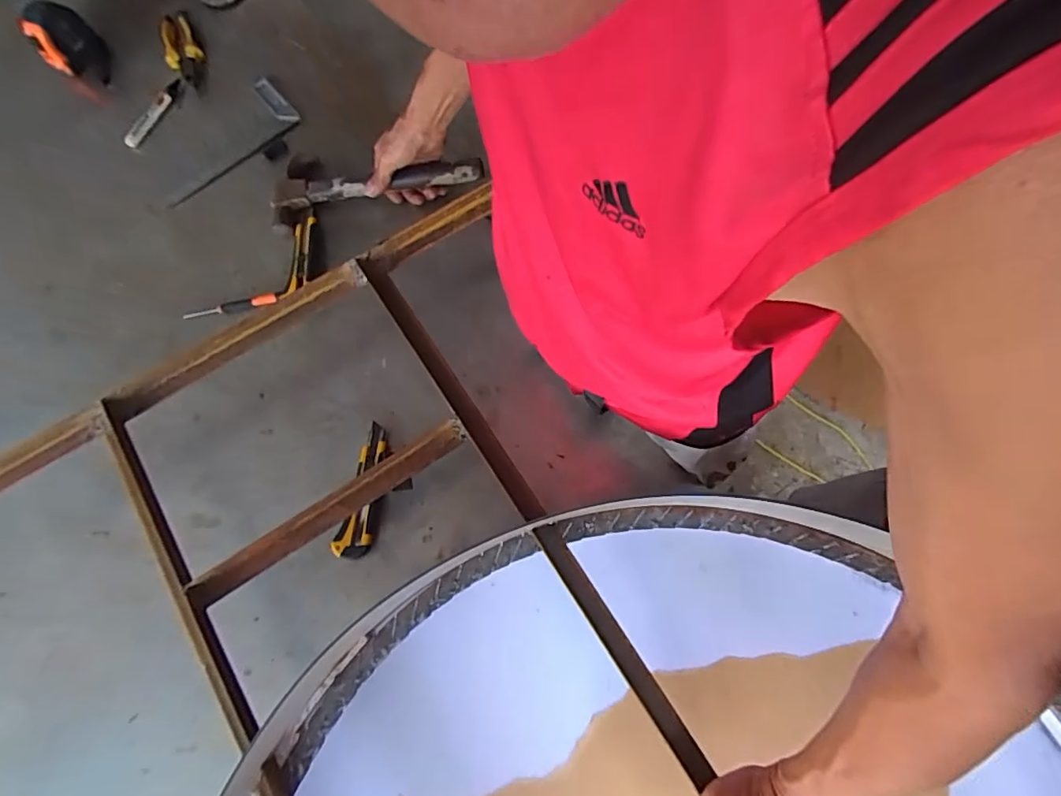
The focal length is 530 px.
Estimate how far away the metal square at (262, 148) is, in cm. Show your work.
Opposite edges: (267, 77), (174, 207)
Actual size across the view ≈ 23.8 cm
Size in the image = √((267 - 174)² + (207 - 77)²) = 160 px
Depth = focal length × actual size / size in the image = 530 × 23.8 / 160 = 78.8 cm
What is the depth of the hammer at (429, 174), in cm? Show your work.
Opposite edges: (273, 214), (483, 163)
Actual size across the view ≈ 29.7 cm
Size in the image = √((483 - 273)² + (214 - 163)²) = 216 px
Depth = focal length × actual size / size in the image = 530 × 29.7 / 216 = 72.9 cm
